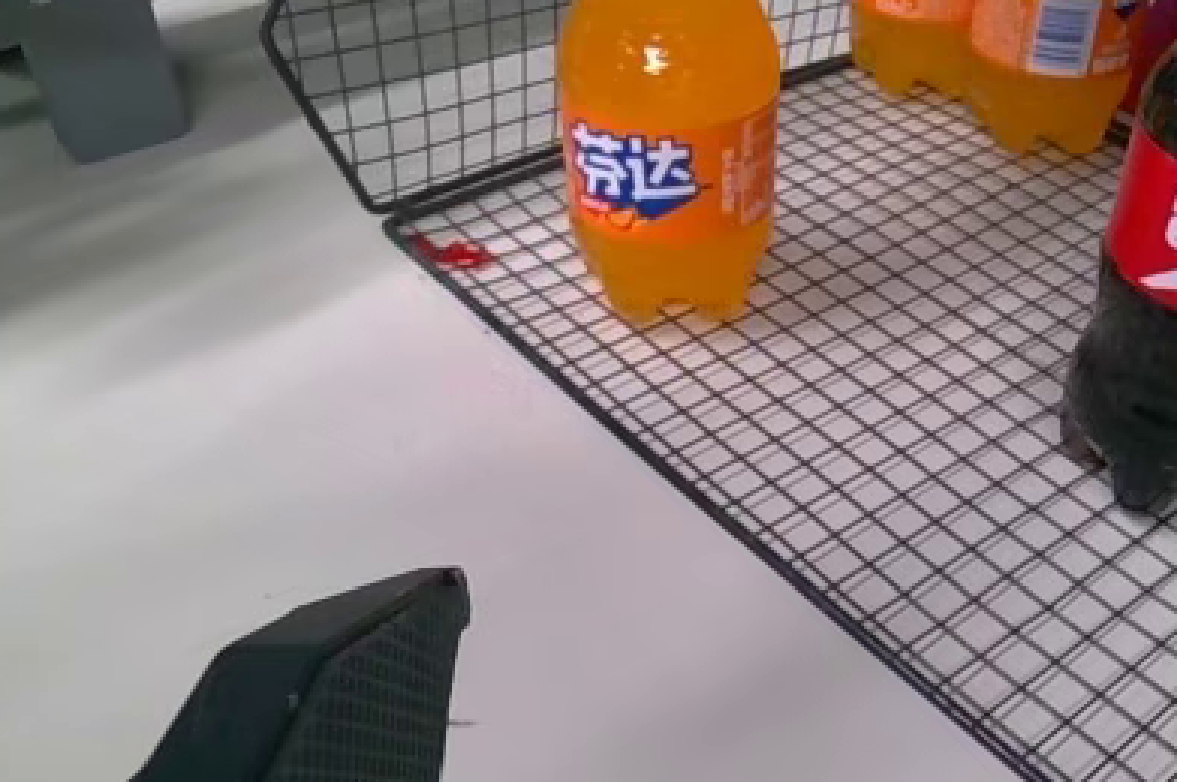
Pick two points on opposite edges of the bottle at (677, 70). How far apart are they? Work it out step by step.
Real span: about 5.9 cm
Edge pixels: (561, 70), (781, 70)
Span in pixels = 781 - 561 = 220 px
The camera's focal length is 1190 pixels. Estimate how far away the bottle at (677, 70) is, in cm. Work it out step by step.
Distance = focal length * real span / span in pixels = 1190 * 5.9 / 220 = 31.9 cm
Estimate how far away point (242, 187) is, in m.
0.409
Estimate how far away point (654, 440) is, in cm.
32.9
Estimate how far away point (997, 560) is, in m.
0.306
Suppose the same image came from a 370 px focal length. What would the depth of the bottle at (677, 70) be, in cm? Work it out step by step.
Distance = focal length * real span / span in pixels = 370 * 5.9 / 220 = 9.9 cm
